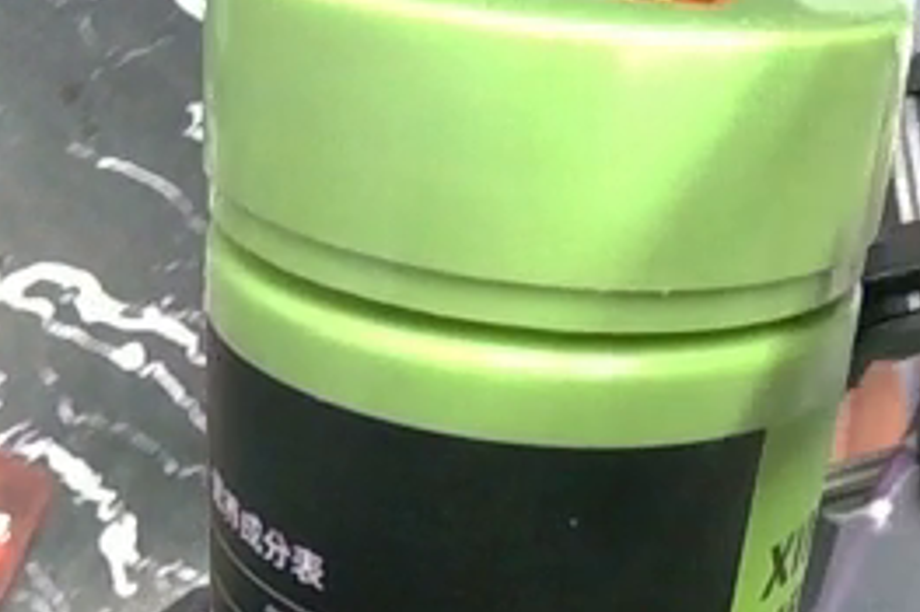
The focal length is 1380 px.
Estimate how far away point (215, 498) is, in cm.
10.6
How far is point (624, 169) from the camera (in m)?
0.078
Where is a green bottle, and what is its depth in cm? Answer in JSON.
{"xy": [547, 183], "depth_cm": 7.8}
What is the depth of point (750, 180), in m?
0.081
